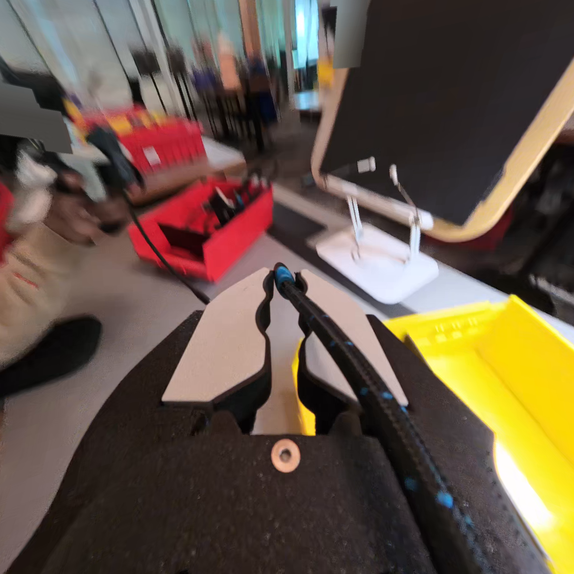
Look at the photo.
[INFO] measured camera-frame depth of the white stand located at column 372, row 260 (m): 0.51
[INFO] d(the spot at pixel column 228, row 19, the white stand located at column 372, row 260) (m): 6.27
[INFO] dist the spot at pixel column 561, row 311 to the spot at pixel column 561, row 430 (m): 1.40
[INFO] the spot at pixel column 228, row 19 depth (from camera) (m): 4.36
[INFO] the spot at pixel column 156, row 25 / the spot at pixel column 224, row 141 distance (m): 2.63
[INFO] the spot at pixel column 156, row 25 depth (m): 4.28
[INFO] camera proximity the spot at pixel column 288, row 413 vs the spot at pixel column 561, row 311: spot at pixel column 288, row 413
